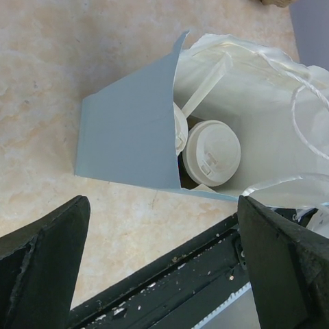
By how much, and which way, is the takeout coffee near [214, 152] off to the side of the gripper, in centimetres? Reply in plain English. The left/right gap between the gripper fingers and the takeout coffee near [214, 152] measures 6.8 centimetres right.
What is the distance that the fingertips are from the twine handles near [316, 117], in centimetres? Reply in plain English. Distance from the claw tips to the twine handles near [316, 117] is estimated at 26.3 centimetres.
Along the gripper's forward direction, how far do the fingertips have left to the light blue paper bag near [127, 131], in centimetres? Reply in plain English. Ignoring sideways offset, the light blue paper bag near [127, 131] is ahead of the fingertips along the gripper's axis by 12.0 centimetres.
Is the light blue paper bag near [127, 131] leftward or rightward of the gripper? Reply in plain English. To line up with the light blue paper bag near [127, 131], the gripper must shift left.
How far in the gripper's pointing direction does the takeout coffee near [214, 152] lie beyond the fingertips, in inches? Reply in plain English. The forward distance from the fingertips along the gripper's pointing direction to the takeout coffee near [214, 152] is 7.3 inches.
